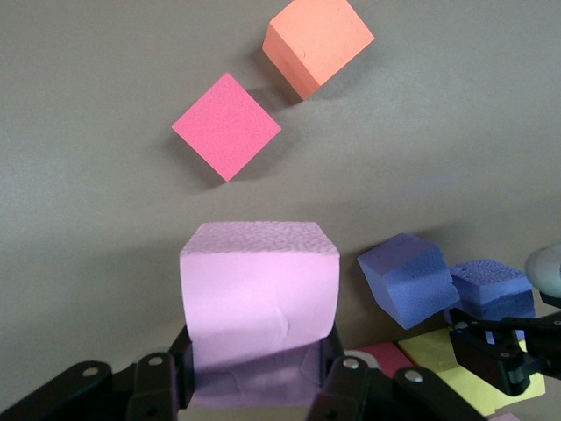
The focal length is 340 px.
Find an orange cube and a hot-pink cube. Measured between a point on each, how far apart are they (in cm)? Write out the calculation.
Orange cube: at (317, 43), depth ≈ 26.3 cm
Hot-pink cube: at (226, 126), depth ≈ 26.1 cm
Difference across the image ≈ 9.6 cm
Depth difference = 26.3 - 26.1 = 0.2 cm
Distance = √(difference across the image² + depth difference²) = √(9.6² + 0.2²) = 9.6 cm
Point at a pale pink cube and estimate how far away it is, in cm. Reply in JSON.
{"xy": [259, 299], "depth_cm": 12.8}
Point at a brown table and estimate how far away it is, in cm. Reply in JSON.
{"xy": [88, 174], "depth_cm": 30.5}
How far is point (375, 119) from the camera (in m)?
0.338
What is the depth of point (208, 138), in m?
0.260
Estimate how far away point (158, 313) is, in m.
0.328
